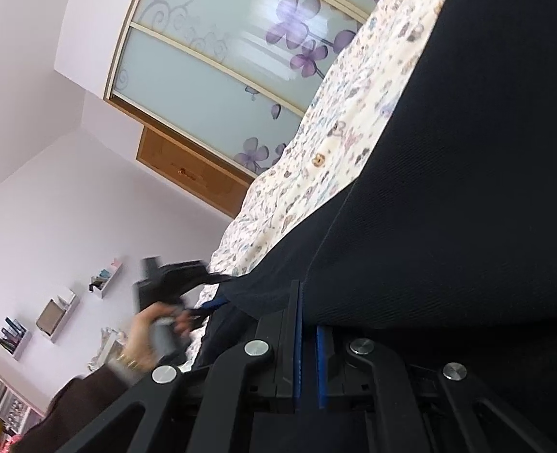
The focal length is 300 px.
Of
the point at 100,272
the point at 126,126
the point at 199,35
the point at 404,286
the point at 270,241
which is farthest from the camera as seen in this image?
the point at 126,126

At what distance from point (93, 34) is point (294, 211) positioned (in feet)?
9.545

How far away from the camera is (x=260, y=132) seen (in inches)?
91.80

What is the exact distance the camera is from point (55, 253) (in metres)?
2.241

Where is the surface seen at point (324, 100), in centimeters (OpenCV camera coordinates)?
(16.1, -45.7, 100.8)

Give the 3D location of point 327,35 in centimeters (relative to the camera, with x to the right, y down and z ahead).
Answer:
(30.7, -129.8, 171.6)

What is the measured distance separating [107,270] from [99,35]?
2.188 meters

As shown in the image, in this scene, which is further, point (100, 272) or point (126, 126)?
point (126, 126)

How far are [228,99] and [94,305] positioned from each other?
209.6cm

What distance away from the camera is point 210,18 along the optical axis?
70.81 inches

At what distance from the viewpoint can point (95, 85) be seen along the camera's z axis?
90.65 inches

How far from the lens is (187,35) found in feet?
6.293

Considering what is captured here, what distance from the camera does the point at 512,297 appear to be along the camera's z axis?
0.074m

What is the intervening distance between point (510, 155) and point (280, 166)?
40.74 inches

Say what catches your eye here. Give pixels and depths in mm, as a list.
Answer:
- black pants (526,188): 85 mm

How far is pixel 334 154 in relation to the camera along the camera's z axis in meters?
0.387

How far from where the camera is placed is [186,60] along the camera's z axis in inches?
80.83

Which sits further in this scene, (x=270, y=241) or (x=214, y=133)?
(x=214, y=133)
